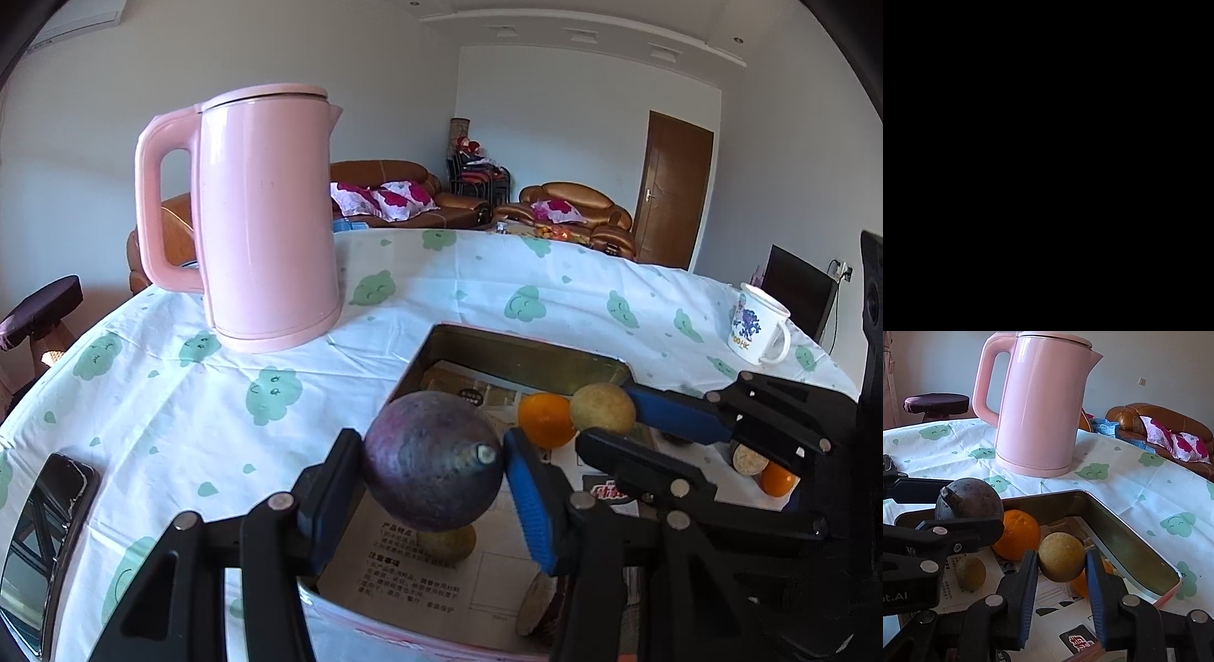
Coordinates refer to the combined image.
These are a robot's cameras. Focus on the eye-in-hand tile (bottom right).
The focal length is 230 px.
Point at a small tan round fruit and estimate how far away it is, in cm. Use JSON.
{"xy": [1061, 561], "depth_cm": 11.1}
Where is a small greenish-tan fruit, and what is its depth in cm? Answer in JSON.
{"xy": [971, 573], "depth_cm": 15.7}
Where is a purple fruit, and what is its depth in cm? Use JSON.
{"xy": [967, 501], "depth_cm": 13.1}
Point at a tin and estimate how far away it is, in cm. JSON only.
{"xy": [1128, 539], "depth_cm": 21.1}
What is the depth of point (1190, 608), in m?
0.185
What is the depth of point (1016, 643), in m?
0.063
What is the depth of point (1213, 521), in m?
0.312
